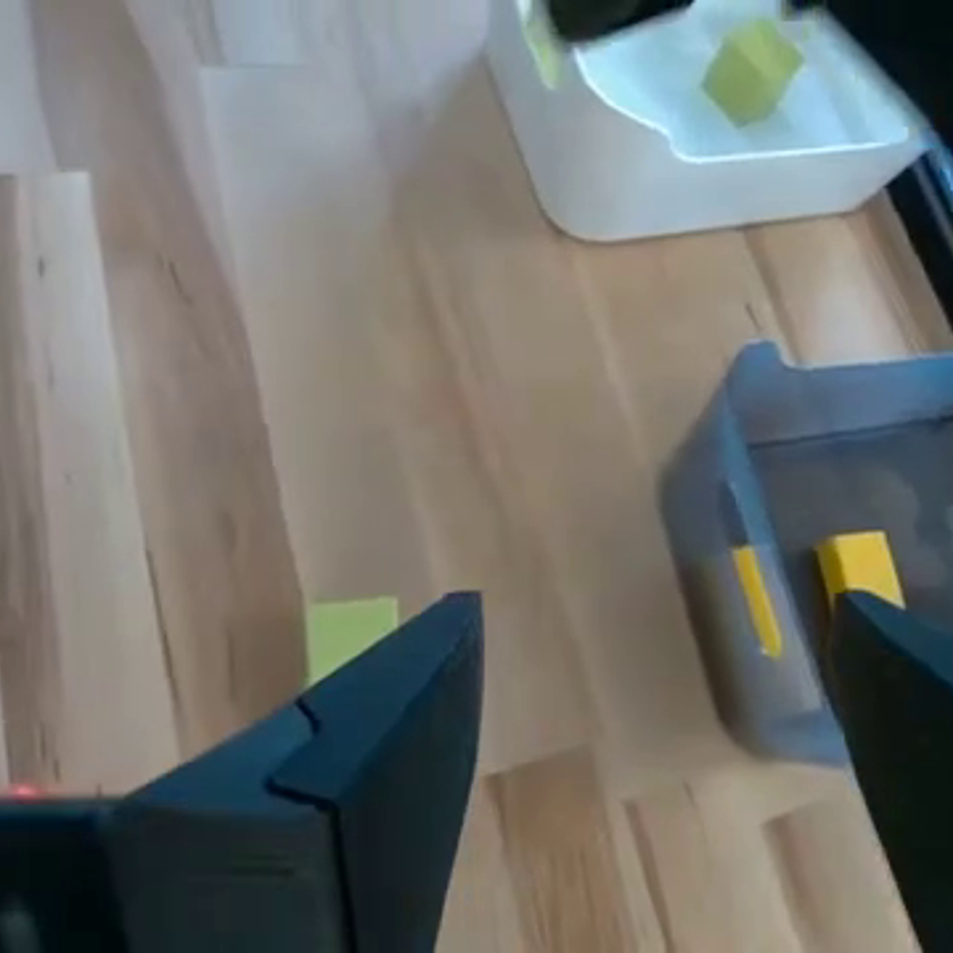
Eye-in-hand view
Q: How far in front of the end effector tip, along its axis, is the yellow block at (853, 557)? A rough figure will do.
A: 0.21 metres
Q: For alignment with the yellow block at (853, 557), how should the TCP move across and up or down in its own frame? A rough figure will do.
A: 0.10 metres right, 0.09 metres down
